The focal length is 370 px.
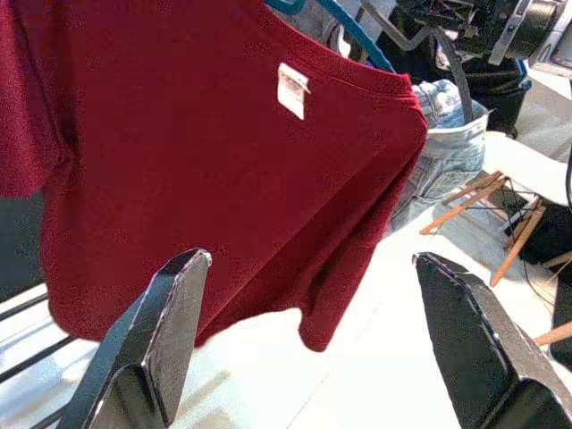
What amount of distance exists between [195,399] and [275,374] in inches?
7.59

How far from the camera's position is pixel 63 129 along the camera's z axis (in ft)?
1.177

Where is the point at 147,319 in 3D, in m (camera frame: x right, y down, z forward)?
(-0.029, 0.022, 0.075)

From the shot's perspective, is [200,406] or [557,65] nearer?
[557,65]

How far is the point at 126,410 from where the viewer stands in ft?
0.215

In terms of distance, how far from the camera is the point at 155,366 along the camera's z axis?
7.0 cm

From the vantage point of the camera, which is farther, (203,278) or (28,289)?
(28,289)

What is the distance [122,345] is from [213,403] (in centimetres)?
83.5

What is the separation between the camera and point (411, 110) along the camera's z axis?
0.896 feet

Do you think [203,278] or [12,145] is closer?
[203,278]

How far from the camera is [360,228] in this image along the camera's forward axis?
0.341 metres

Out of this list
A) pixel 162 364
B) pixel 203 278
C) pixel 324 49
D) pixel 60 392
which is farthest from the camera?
pixel 60 392

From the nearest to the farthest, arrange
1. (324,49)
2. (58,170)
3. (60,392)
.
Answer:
(324,49) < (58,170) < (60,392)

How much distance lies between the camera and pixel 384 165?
299mm

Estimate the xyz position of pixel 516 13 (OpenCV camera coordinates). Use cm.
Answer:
(19.4, -16.7, 30.2)

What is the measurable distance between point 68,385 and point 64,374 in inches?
0.96

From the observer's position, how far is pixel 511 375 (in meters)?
0.065

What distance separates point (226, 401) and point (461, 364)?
84.0 cm

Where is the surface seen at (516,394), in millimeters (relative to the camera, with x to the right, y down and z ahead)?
(42, 34, 65)

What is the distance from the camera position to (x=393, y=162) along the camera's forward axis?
0.295 m

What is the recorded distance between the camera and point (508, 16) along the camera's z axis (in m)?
0.304

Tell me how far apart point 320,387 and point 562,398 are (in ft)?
3.271

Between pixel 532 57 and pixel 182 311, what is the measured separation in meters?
0.374
